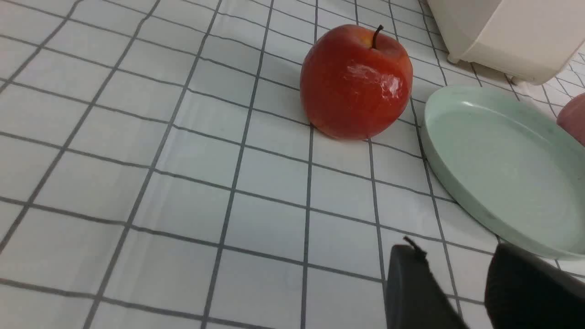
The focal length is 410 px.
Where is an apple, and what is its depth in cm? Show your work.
Position in the image: (356, 82)
Edge pixels: (354, 140), (358, 25)
Size in pixels = √((358 - 354)² + (140 - 25)²) = 115 px
Physical size ≈ 7.8 cm
Distance from the camera = focal length × physical size / size in pixels = 410 × 7.8 / 115 = 27.8 cm
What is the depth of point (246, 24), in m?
0.370
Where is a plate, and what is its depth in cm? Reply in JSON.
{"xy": [502, 168], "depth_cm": 34.5}
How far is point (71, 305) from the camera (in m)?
0.173
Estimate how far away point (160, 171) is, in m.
0.235
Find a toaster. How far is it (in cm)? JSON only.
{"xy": [511, 32], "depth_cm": 40.4}
